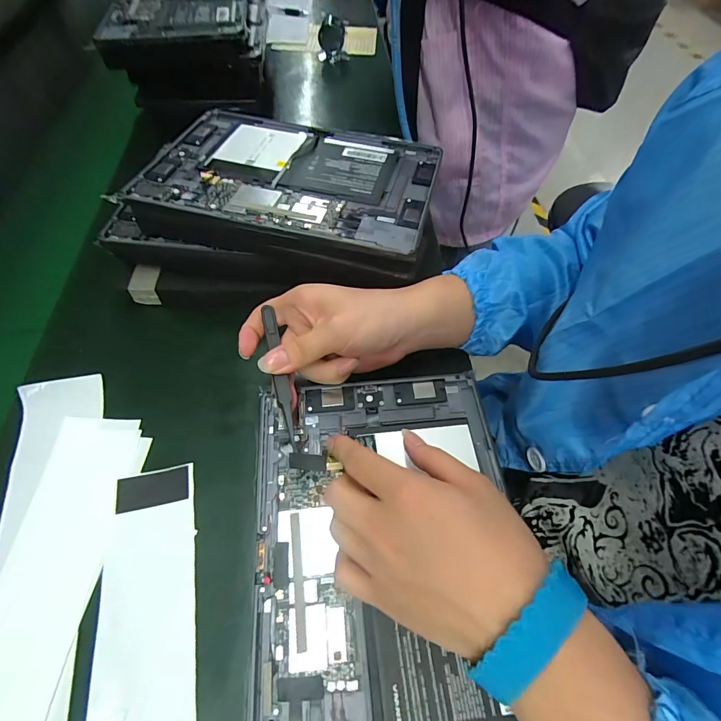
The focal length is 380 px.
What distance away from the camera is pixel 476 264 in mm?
313

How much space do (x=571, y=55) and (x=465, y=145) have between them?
0.470ft

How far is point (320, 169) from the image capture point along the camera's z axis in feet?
1.18

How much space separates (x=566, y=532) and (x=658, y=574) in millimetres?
56

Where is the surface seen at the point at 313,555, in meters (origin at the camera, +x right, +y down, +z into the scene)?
(-0.030, 0.122, 0.238)

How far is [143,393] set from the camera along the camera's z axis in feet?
1.05

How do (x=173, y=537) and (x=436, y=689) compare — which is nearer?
(x=436, y=689)

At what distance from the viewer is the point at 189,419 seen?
315 millimetres

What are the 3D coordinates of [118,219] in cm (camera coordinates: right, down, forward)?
(-22.2, -12.9, 35.0)

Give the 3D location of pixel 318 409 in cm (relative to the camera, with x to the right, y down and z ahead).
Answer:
(-3.2, 3.8, 29.1)

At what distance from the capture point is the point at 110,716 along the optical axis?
0.708 feet

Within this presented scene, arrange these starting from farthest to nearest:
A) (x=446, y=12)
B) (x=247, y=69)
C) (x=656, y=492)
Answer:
1. (x=247, y=69)
2. (x=446, y=12)
3. (x=656, y=492)

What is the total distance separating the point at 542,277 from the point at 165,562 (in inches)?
14.17

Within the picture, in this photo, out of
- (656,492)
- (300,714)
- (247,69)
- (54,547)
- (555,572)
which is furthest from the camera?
(247,69)

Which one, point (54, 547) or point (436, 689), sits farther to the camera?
point (54, 547)

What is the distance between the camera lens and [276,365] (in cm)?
26.1

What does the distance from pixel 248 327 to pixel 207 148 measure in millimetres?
219

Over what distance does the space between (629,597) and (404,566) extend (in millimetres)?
150

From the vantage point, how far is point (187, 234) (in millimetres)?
332

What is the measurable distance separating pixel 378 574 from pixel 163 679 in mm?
154

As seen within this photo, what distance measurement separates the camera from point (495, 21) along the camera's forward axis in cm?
41.1

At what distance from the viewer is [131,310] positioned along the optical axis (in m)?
0.36

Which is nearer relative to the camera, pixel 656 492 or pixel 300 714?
pixel 300 714
